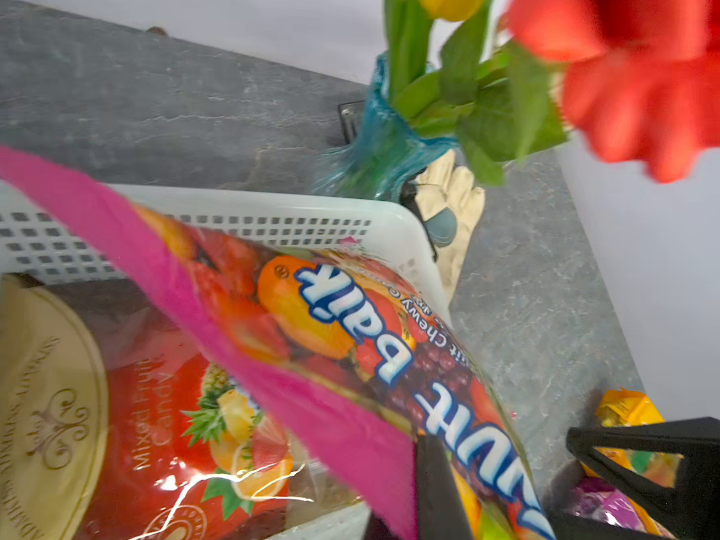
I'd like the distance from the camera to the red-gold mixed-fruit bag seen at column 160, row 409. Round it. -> 25 centimetres
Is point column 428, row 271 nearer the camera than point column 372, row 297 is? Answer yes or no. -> no
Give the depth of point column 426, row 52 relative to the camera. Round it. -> 20 centimetres
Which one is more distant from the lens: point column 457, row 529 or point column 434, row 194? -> point column 434, row 194
